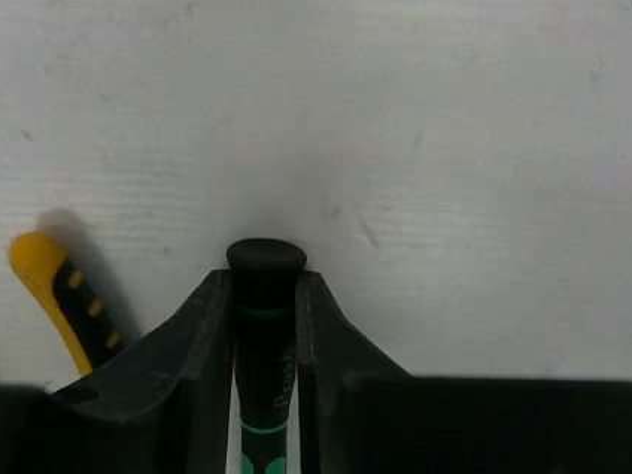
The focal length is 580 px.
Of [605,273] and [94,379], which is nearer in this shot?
[94,379]

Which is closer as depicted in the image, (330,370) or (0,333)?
(330,370)

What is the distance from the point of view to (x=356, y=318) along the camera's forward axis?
0.153 m

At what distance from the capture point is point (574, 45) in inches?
5.23

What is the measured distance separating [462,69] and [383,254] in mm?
48

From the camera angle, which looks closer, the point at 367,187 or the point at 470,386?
the point at 470,386

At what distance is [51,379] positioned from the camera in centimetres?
15.2

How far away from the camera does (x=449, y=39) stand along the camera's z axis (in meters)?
0.130

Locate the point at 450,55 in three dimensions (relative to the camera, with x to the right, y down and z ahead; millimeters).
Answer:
(30, -41, 131)

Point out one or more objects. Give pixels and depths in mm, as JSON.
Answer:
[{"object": "black-and-green screwdriver", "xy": [264, 370], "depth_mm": 142}]

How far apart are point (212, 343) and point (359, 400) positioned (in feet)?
0.215

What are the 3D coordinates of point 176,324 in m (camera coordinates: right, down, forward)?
(-0.025, 0.016, 0.105)

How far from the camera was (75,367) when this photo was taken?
151mm

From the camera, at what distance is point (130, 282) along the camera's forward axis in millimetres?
144

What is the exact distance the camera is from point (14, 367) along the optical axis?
0.150m

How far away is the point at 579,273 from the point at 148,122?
114 millimetres

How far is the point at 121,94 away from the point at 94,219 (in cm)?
3.1

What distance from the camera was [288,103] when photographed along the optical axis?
5.20 inches
